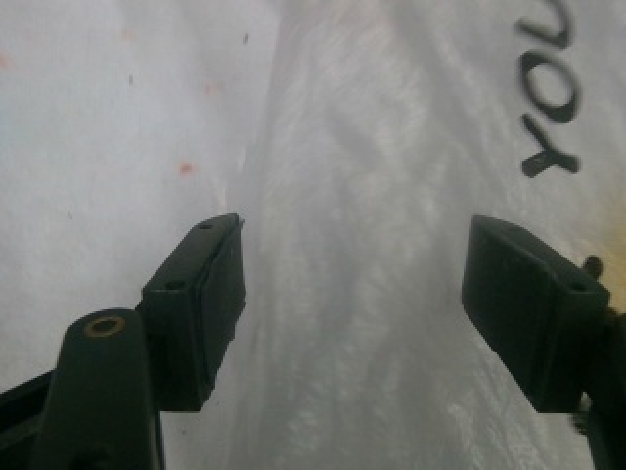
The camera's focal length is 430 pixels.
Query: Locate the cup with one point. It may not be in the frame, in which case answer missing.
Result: missing
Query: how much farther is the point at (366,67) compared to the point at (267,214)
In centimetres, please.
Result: 3.5
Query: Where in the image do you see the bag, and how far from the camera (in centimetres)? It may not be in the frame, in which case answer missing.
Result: (366,243), 14.3 cm
